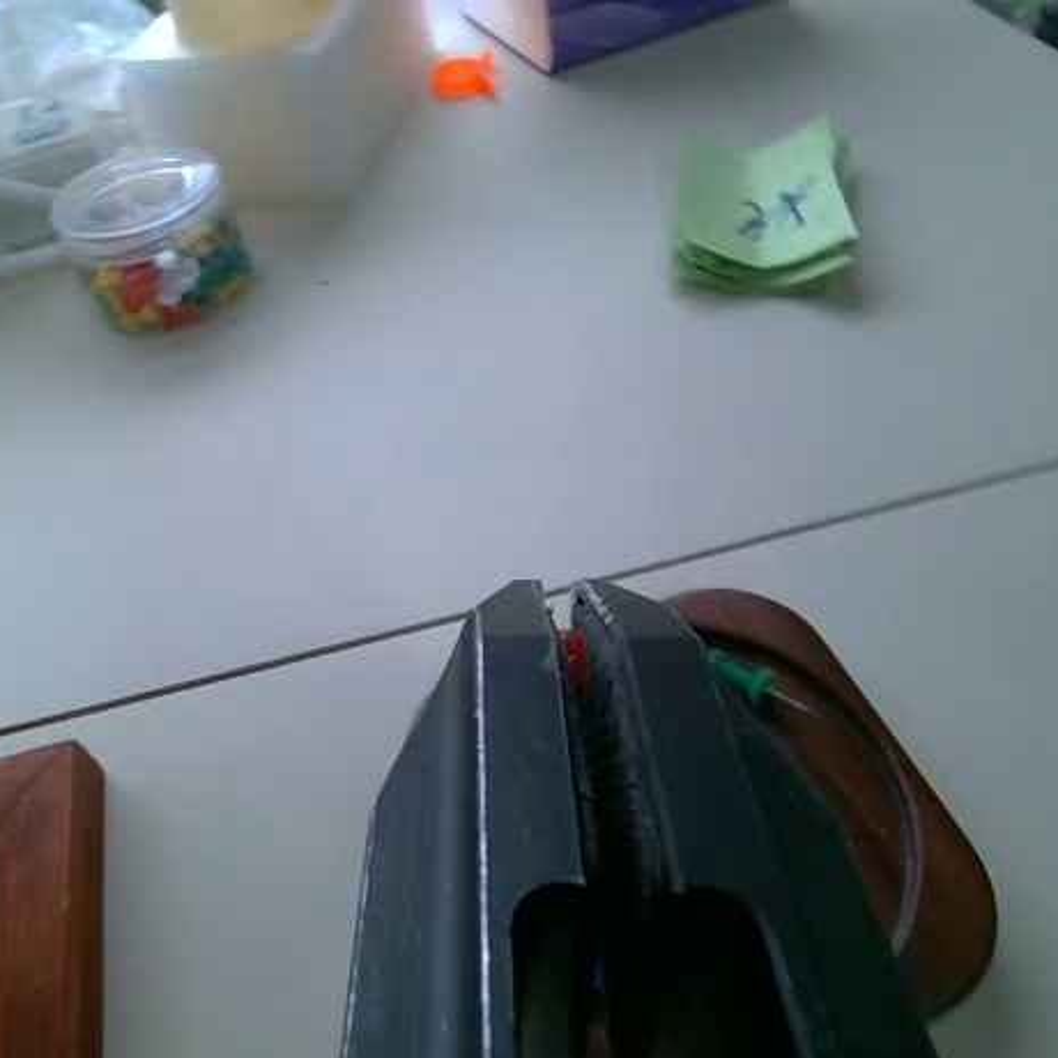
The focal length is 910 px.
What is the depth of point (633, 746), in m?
0.066
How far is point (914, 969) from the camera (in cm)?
12.8
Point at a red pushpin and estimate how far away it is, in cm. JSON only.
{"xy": [458, 79], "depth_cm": 37.9}
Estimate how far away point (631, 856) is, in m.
0.060
